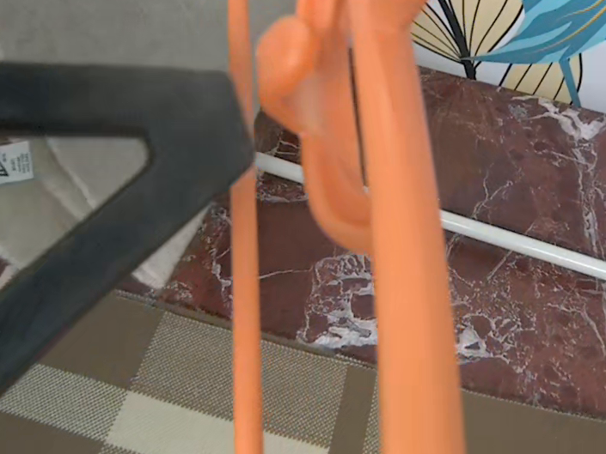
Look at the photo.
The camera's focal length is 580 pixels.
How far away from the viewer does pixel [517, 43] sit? Looks like 51.5 cm.
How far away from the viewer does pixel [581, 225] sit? Looks like 45.8 cm.
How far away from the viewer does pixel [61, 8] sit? Looks like 26.1 cm.
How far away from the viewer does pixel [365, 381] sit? Looks like 40.6 cm.
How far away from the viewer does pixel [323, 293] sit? Looks like 45.4 cm.
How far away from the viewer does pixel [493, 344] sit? Looks like 41.7 cm.
